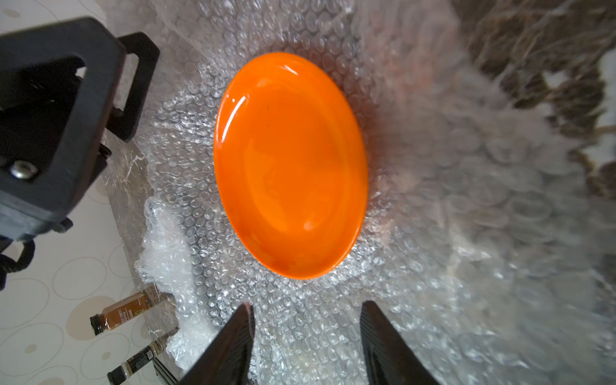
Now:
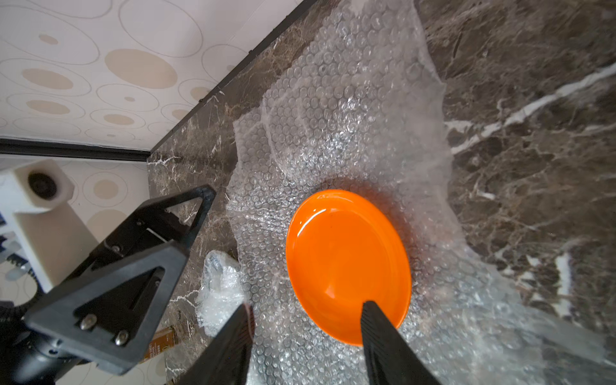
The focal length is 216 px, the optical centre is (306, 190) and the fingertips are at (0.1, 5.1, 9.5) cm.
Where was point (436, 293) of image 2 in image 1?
[403, 181]
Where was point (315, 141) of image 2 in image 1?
out of view
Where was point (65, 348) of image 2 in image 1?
out of view
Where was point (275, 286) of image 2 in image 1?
[208, 215]
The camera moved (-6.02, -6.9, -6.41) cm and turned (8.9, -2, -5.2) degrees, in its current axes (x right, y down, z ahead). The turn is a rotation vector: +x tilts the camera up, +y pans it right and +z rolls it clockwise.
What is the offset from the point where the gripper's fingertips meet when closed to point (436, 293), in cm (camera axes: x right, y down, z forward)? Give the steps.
Match in image 1: (403, 181)
Lens distortion: small, but non-square pixels can throw off triangulation
Depth: about 18.9 cm
Right of the camera: about 11.4 cm
Down from the camera: about 8.4 cm
Offset = (right, down, depth) - fingertips = (11.4, 8.4, 18.9) - (0.1, 5.1, 9.5) = (11.3, 3.3, 9.4) cm
Between the fingers? no
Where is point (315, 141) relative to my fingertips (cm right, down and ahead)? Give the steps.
Match in image 1: out of view, so can't triangulate
Depth: about 26.8 cm
Right of the camera: about 1.1 cm
Down from the camera: about -5.7 cm
Offset = (right, down, depth) - fingertips = (1.1, -5.7, 26.8) - (0.1, 5.1, 9.5) = (1.0, -10.8, 17.3) cm
Between the fingers? no
